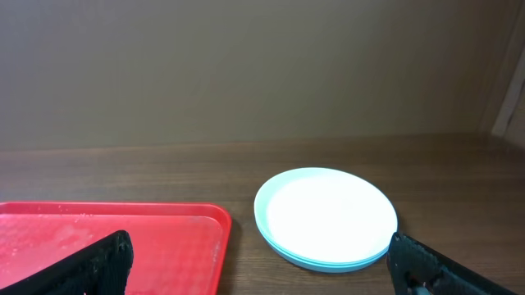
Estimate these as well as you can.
fingertips to the tray located at (179, 230), forward component along the gripper's pointing direction only? Approximately 8.3 inches.
State whether the tray located at (179, 230) appears left or right of the gripper. Left.
